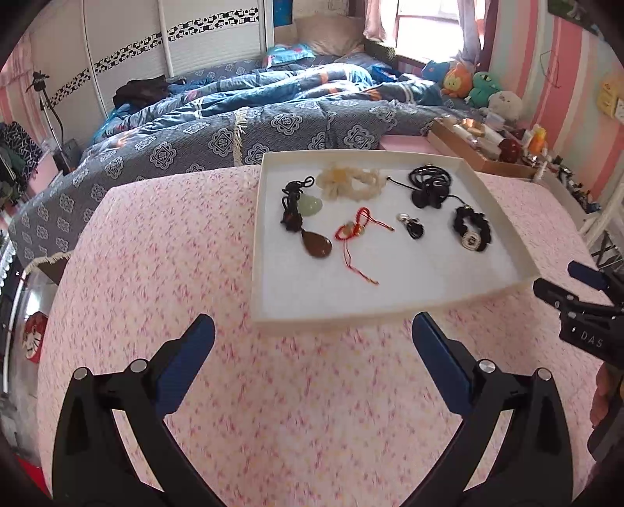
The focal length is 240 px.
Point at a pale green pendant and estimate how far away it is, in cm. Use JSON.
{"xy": [309, 205], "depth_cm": 28.2}
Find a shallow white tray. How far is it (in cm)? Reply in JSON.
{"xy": [269, 233], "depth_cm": 26.4}
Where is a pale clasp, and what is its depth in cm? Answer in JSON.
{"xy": [471, 242], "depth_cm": 25.0}
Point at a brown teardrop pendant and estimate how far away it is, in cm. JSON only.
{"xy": [316, 243], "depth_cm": 24.7}
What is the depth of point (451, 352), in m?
0.074
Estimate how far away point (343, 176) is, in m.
0.297
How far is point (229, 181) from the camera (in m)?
0.326
